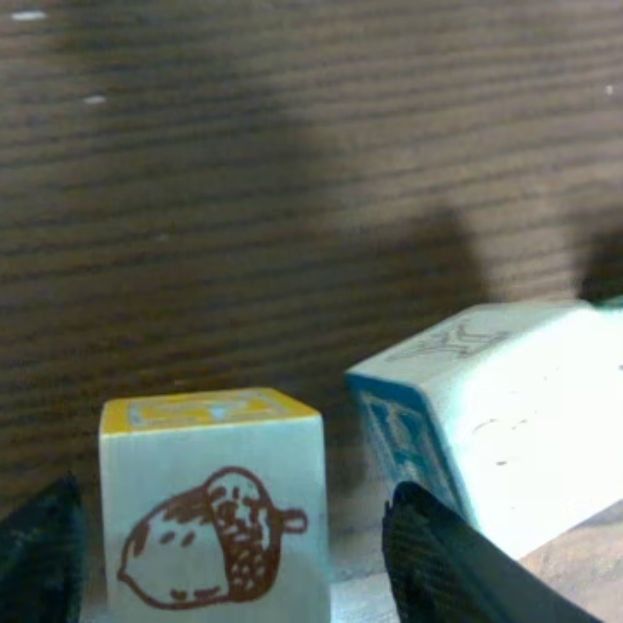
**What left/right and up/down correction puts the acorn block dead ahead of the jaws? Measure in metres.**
left: 0.001, then up: 0.017

